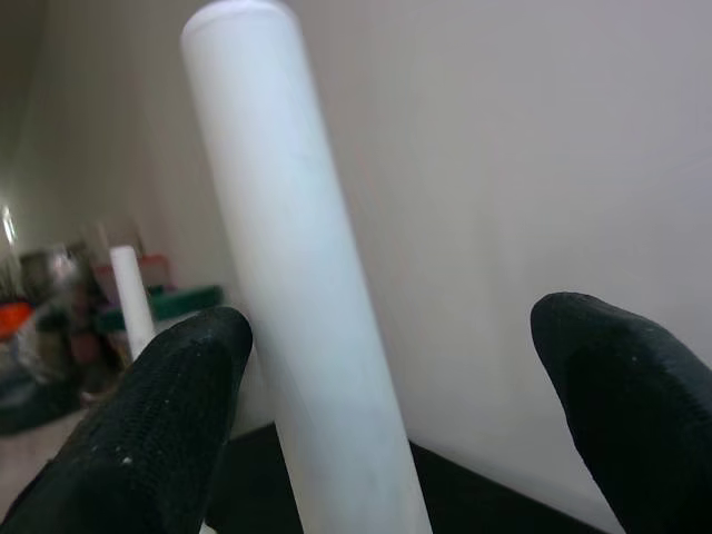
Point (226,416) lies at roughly 8 centimetres from the camera.
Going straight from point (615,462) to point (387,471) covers 4 centimetres.
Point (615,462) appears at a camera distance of 7 centimetres.
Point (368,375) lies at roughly 10 centimetres from the camera.
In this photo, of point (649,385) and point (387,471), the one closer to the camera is point (649,385).
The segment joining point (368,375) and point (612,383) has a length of 5 centimetres.
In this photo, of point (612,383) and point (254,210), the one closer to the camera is point (612,383).
